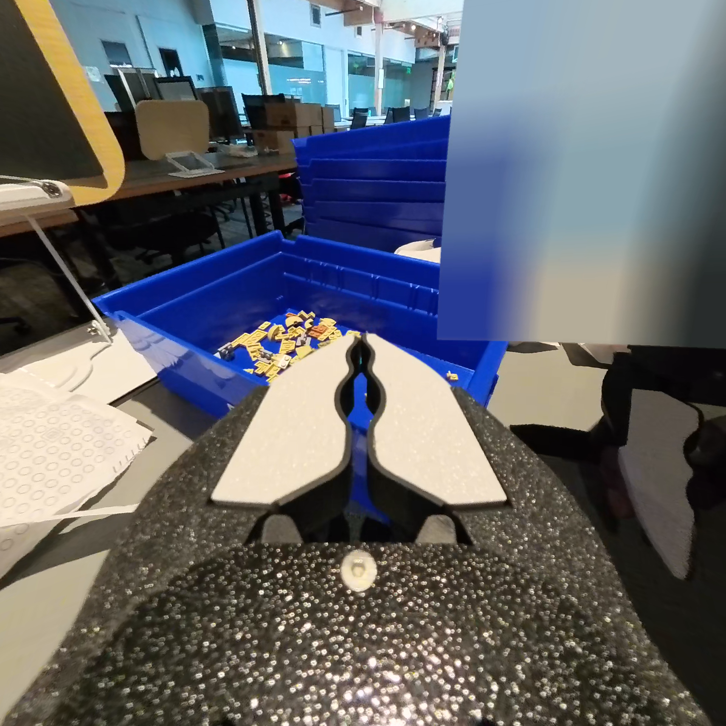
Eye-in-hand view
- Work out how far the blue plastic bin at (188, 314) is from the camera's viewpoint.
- approximately 304 millimeters
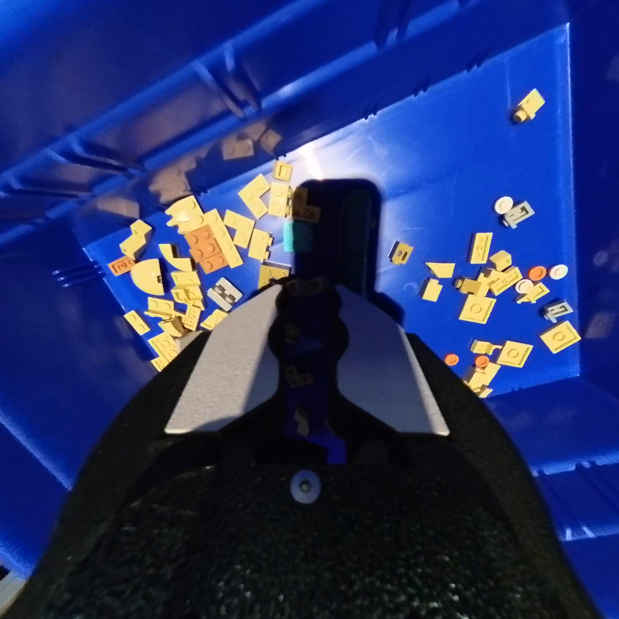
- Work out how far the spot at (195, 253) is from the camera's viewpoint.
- approximately 146 millimeters
